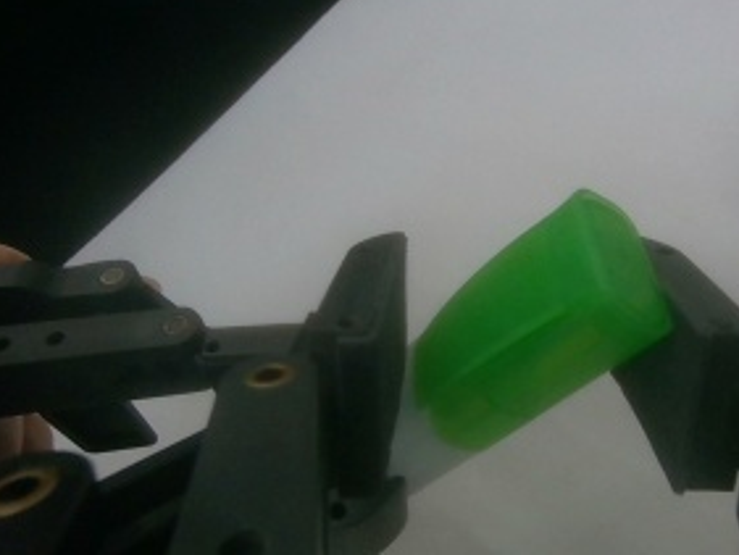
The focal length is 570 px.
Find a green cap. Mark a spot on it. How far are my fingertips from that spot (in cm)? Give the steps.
Where the fingertips would meet: at (502, 272), depth ~ 11.2 cm
Green cap: at (540, 319), depth ~ 7.7 cm
Forward = object depth - fingertip depth = 7.7 - 11.2 = -3.5 cm
Right of the fingertips ~ 0.2 cm
Down from the fingertips ~ 0.4 cm
Straight-line distance = sqrt(forward**2 + right**2 + down**2) = sqrt((-3.5)**2 + 0.2**2 + 0.4**2) = 3.5 cm
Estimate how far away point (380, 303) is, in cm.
8.1
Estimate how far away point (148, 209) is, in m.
0.432
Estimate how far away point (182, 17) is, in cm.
65.1
